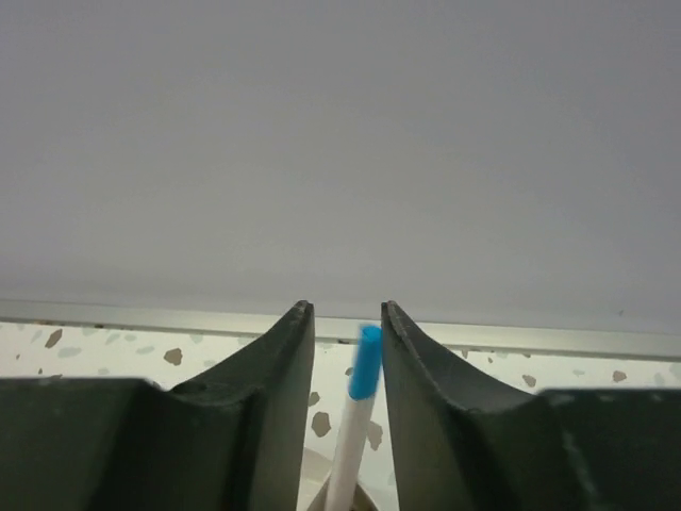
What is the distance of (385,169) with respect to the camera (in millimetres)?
279

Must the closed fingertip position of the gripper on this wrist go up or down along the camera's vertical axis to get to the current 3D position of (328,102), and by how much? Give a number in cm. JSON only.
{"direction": "up", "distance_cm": 11.2}

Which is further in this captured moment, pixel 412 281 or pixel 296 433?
pixel 412 281

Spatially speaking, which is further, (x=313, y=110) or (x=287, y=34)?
(x=313, y=110)

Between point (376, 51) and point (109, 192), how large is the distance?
0.234m

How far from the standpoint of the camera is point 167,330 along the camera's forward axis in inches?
15.46

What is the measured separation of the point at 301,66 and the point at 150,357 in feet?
0.917

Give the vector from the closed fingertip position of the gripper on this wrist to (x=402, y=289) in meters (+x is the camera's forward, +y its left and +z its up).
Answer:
(0.219, -0.049, -0.006)

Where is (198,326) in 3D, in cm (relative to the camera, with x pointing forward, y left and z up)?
(39.2, 14.1, -6.0)

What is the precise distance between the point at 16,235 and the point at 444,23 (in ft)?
1.329

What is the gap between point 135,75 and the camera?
24.9 centimetres

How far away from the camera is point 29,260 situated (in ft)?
1.331

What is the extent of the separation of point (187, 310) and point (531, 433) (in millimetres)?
418

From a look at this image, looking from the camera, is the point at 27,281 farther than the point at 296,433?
Yes

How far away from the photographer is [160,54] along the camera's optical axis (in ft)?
0.780

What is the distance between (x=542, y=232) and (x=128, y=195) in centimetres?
31.4

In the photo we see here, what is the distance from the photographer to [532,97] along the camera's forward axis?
23.0 cm

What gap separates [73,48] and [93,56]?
0.011m

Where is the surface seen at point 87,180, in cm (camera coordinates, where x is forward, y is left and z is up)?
(31.7, 20.0, 6.2)

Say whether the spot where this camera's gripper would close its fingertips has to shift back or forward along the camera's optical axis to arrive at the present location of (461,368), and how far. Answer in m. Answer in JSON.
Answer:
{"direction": "back", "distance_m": 0.062}

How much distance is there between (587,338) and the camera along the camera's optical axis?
0.343 metres

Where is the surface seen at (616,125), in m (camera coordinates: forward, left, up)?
(0.235, -0.152, 0.078)

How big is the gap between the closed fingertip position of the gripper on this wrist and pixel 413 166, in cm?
15.4

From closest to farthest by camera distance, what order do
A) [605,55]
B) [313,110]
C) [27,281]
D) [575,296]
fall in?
[605,55] < [313,110] < [575,296] < [27,281]

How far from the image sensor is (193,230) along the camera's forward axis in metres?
0.346

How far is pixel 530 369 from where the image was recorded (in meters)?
0.326

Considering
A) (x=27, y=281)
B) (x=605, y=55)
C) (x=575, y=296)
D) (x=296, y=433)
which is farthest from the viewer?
(x=27, y=281)
